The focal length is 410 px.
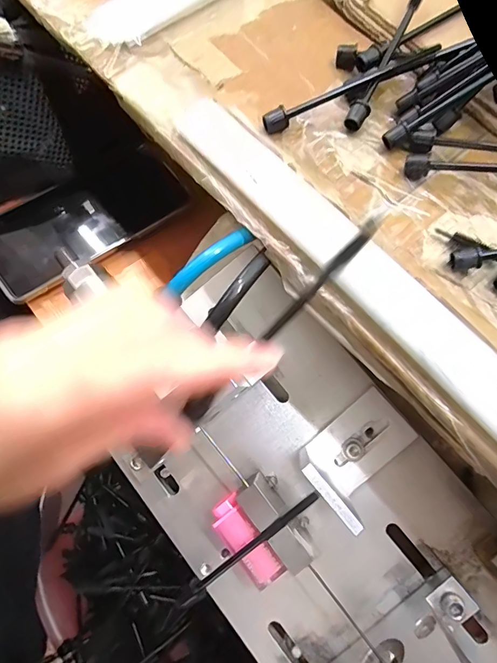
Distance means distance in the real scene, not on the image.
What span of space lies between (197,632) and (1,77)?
0.525m

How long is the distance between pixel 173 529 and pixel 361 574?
0.376 ft

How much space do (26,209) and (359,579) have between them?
0.359 metres

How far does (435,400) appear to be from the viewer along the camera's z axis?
0.169 meters

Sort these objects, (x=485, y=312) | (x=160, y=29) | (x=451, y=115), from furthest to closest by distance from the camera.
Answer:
(x=160, y=29), (x=451, y=115), (x=485, y=312)

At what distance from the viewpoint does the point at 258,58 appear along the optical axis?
0.234 metres

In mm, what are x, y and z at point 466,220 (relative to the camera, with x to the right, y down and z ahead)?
(109, -55, 203)

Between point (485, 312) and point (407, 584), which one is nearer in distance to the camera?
point (485, 312)

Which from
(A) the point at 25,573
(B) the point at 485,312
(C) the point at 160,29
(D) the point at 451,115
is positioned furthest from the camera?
(A) the point at 25,573

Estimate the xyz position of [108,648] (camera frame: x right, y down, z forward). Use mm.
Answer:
(-132, 299, 383)

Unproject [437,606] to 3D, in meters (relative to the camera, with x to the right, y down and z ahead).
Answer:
(0.101, 0.147, 0.217)

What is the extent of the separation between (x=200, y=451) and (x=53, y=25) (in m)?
0.273

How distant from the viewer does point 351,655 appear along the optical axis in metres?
0.227

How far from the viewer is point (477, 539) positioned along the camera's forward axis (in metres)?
0.228

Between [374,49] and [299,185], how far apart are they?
0.100 m

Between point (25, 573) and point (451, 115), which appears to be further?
point (25, 573)

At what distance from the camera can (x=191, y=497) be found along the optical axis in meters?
0.253

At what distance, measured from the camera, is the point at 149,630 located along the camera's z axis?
14.60 inches

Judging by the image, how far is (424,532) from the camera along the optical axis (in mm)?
233

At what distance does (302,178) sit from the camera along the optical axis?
19.3 centimetres

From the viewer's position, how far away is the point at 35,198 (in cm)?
33.0

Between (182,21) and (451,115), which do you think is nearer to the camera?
(451,115)

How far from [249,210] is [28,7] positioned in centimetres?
20.0
